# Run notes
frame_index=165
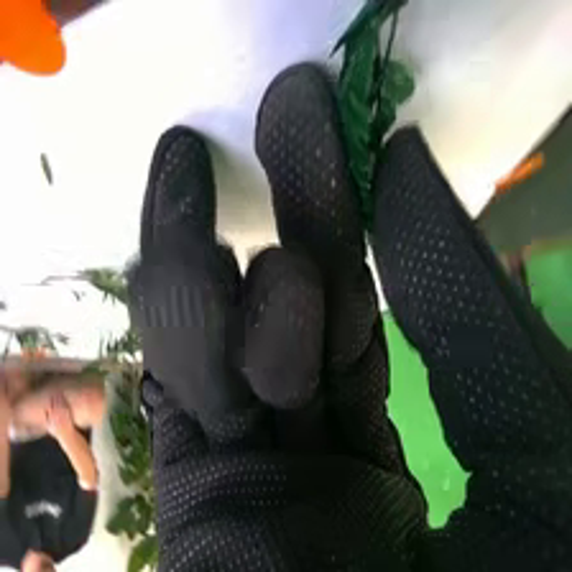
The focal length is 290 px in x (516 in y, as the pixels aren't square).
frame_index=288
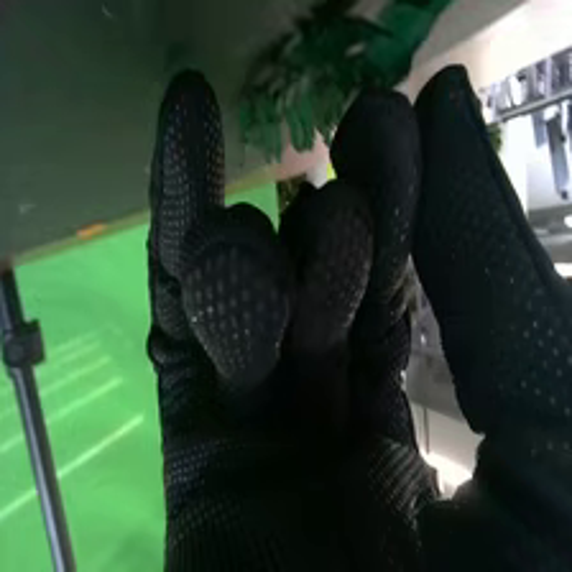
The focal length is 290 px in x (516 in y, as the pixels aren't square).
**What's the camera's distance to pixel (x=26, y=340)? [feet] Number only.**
1.1

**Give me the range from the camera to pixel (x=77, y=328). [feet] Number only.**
3.4

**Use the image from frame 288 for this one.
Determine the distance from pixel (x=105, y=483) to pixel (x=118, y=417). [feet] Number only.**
0.5

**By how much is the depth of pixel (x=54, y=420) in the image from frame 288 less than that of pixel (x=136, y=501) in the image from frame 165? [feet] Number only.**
5.3

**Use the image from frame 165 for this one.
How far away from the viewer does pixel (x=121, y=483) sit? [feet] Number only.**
8.6

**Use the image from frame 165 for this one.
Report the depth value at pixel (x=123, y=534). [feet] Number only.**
8.4

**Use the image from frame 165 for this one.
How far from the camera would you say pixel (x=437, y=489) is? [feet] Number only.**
3.9

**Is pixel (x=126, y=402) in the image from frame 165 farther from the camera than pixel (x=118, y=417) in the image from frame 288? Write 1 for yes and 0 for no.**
1

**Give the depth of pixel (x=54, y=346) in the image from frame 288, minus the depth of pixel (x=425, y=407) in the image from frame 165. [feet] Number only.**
-0.8

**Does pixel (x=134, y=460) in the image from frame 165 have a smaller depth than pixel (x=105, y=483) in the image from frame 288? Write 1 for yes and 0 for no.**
0

